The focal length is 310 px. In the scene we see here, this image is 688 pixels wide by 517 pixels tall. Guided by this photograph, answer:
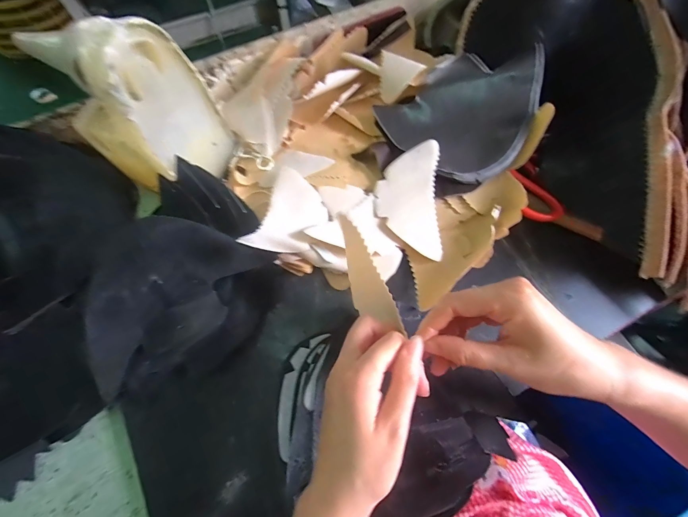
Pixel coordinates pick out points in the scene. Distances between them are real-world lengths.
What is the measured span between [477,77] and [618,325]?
33.8 cm

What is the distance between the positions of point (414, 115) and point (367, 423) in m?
0.371

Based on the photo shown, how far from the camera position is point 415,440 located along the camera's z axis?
0.887ft

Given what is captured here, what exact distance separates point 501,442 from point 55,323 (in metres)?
0.471

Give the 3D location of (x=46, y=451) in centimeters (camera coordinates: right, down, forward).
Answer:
(-30.7, 19.9, 31.6)

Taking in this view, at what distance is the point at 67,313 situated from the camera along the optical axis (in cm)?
33.7

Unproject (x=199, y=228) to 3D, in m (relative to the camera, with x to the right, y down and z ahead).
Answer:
(-0.160, -0.034, 0.339)

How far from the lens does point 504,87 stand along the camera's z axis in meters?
0.371

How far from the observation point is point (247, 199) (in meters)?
0.386

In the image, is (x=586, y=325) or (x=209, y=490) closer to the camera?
(x=209, y=490)

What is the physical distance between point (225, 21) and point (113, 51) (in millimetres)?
1451

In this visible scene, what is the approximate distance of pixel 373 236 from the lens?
0.357 m

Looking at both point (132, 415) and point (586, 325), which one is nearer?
point (132, 415)

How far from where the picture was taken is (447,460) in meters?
0.259

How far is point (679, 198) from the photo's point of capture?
298 millimetres

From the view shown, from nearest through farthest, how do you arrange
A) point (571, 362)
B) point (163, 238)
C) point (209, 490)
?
point (571, 362)
point (209, 490)
point (163, 238)

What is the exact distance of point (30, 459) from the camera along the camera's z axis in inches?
12.26

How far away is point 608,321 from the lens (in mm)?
352

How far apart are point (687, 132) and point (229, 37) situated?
1.689 m

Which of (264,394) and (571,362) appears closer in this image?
(571,362)

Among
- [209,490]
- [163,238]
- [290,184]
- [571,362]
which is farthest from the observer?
[290,184]

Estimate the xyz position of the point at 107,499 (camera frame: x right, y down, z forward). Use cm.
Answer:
(-23.8, 24.2, 30.7)

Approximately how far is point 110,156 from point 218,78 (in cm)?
17.8
